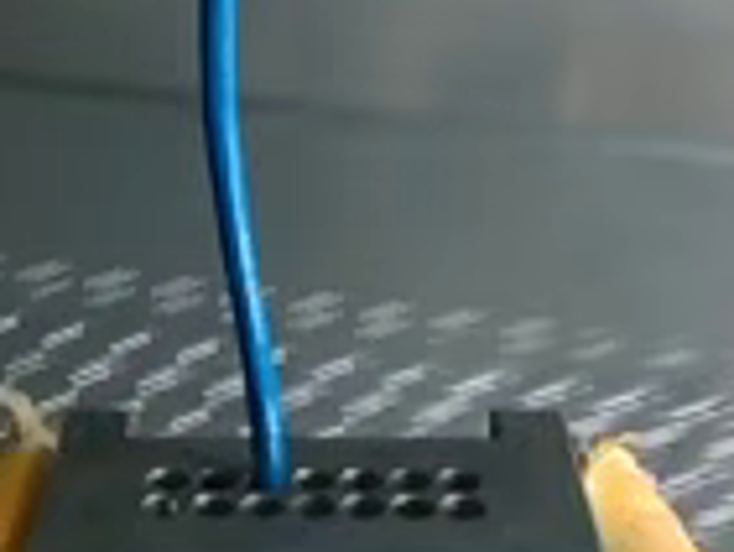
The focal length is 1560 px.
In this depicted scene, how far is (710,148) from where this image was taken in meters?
0.42

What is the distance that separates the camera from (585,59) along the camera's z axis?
0.42m

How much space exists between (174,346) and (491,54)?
0.12 m

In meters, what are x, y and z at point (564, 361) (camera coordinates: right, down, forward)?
(0.054, 0.024, 0.434)

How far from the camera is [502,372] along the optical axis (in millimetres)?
437

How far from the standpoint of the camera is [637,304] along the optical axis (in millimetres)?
430

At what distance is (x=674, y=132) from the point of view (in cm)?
42.0

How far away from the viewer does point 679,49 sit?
416 millimetres

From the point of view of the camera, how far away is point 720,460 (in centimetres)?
43.5

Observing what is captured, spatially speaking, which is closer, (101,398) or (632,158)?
(632,158)

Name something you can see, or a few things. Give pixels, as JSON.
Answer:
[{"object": "connector", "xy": [314, 533]}]

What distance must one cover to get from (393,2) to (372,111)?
3.0 centimetres

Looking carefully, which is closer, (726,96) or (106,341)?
(726,96)

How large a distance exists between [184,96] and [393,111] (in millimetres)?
58

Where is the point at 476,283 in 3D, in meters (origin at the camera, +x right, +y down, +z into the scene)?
(0.030, 0.002, 0.433)

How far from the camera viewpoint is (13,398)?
439 millimetres

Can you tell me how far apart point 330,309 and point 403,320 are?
0.068 ft
